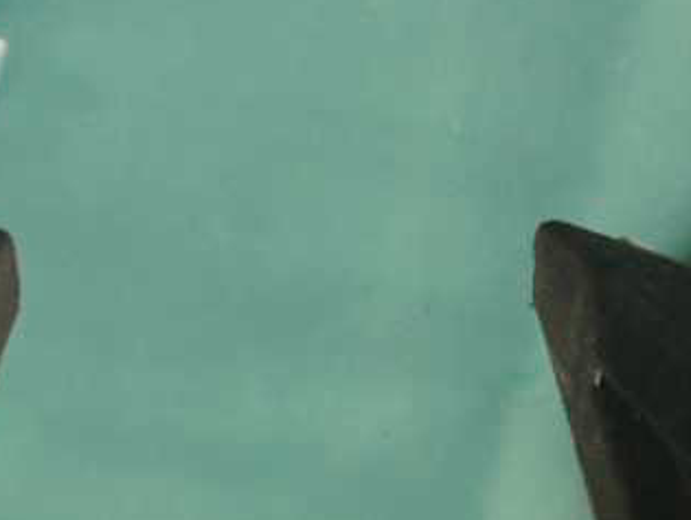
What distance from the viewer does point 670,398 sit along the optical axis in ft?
0.38

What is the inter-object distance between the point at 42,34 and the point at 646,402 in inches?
11.45

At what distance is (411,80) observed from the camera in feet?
1.26

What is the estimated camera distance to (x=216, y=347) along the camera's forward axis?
0.41 m

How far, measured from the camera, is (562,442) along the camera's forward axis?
0.42 metres

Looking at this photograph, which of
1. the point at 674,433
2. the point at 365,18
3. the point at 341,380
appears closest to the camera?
the point at 674,433

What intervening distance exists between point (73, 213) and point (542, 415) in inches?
5.75

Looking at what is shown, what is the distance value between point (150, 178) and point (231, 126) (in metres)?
0.03

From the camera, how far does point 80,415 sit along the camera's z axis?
1.381 ft

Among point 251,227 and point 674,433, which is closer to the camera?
point 674,433

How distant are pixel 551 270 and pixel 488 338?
260mm

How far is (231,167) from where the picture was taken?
1.294ft

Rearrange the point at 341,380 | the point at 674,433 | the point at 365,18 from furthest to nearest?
the point at 341,380 > the point at 365,18 > the point at 674,433

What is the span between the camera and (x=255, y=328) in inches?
16.13

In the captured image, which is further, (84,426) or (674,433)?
(84,426)

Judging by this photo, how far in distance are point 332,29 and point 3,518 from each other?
180mm

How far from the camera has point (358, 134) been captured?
390 mm

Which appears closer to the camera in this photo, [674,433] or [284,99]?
[674,433]

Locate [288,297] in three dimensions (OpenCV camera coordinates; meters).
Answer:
(-0.016, 0.011, 0.406)

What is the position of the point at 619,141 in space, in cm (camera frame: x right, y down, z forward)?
(7.4, -3.2, 38.8)

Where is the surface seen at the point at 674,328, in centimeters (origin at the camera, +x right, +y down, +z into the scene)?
(2.6, 0.5, 11.6)

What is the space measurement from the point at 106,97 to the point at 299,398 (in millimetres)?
103

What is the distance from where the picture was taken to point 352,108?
38.8 centimetres
